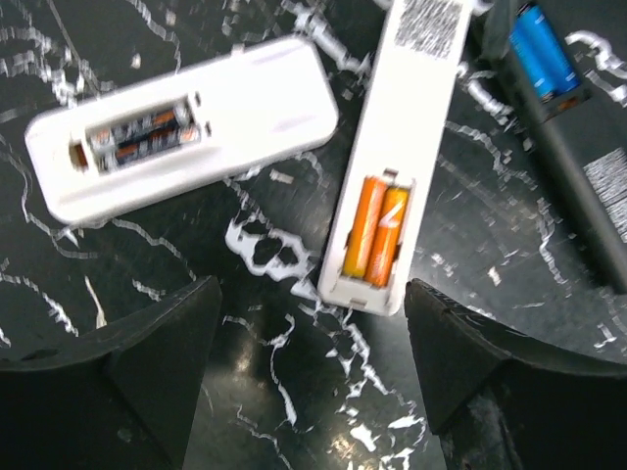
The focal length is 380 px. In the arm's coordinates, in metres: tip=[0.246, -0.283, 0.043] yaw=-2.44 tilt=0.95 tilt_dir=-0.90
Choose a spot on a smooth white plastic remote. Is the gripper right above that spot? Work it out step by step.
Smooth white plastic remote: at (142, 144)
Going straight down, the gripper lands at: (307, 284)
Gap right in the image ~ -0.072 m
Gap up in the image ~ 0.060 m
Image right, in the arm's axes = (cos(yaw), sin(yaw)) = (cos(-2.44), sin(-2.44)) = (-0.764, -0.645)
Image up, in the arm's axes = (-sin(yaw), cos(yaw)) = (0.645, -0.764)
Move = gap right * image right + gap up * image up = -0.072 * (-0.764, -0.645) + 0.060 * (0.645, -0.764) = (0.094, 0.001) m
Target = tip + move = (0.246, -0.283) + (0.094, 0.001) = (0.340, -0.282) m
Distance to move = sqrt(0.094**2 + 0.001**2) = 0.094 m
Lined up (within 0.02 m)? 0.094 >= 0.02, so no
